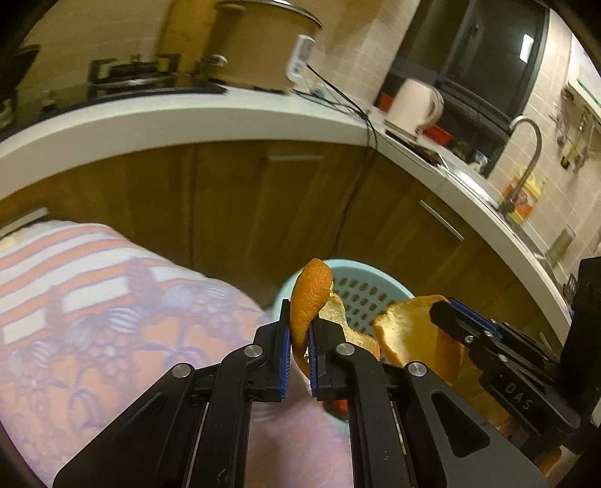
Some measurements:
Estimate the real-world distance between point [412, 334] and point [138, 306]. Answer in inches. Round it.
9 in
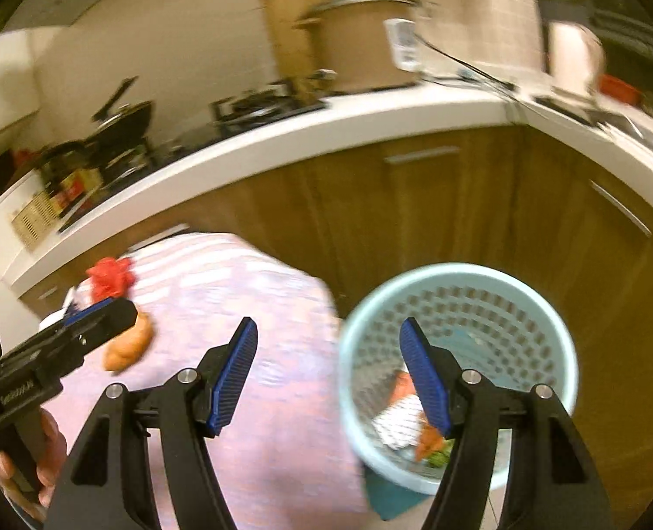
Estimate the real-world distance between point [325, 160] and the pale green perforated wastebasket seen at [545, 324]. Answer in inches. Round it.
15 in
